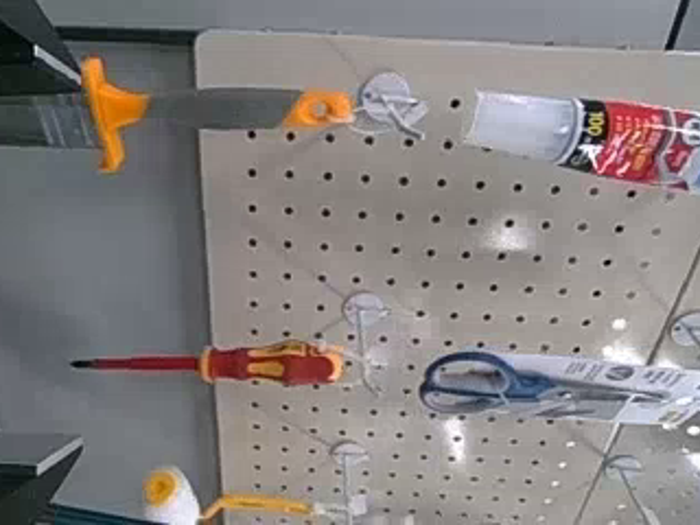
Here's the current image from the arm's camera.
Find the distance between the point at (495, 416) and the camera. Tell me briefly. 47.2 centimeters from the camera.
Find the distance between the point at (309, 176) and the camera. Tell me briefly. 36.1 centimeters from the camera.
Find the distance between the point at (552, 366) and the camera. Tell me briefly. 33.6 centimeters from the camera.
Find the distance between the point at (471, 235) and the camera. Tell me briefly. 38.6 centimeters from the camera.
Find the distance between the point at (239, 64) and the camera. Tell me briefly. 32.4 centimeters from the camera.
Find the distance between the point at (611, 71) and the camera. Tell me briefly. 33.8 centimeters from the camera.
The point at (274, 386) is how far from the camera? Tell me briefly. Maybe 44.9 centimeters.
